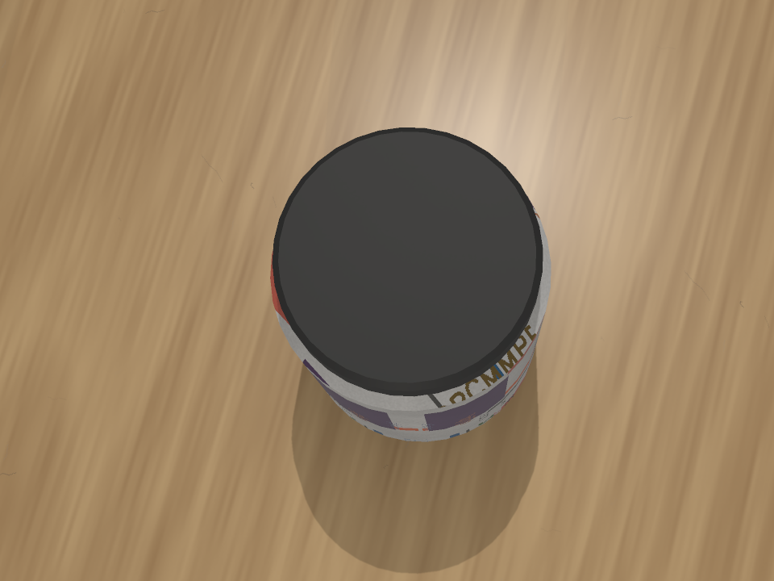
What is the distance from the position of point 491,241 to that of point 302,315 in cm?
5.6

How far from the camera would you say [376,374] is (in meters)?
0.35

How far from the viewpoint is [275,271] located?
364mm

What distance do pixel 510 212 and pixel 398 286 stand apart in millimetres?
38

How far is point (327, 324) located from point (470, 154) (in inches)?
2.48

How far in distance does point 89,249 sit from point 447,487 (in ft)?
0.53

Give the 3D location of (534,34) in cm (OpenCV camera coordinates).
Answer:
(5.6, -9.8, 49.7)

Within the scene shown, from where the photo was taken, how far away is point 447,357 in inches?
13.95

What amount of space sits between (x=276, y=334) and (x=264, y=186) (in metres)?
0.06

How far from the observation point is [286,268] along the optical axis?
36.3 cm

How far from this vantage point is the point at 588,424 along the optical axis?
0.46 metres

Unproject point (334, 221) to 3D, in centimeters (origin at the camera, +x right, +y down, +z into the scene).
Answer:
(-1.5, -1.9, 36.4)

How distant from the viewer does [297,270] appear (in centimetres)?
36.2

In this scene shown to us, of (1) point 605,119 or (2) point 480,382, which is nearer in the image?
(2) point 480,382

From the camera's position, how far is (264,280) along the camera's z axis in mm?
483

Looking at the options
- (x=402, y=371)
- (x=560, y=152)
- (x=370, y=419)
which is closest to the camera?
(x=402, y=371)

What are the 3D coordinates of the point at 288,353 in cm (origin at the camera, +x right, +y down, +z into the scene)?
(-3.6, 2.3, 47.7)

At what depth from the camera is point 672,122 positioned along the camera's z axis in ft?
1.59

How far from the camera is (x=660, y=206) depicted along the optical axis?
47.9 centimetres

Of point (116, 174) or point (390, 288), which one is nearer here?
point (390, 288)

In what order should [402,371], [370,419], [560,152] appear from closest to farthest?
[402,371] < [370,419] < [560,152]
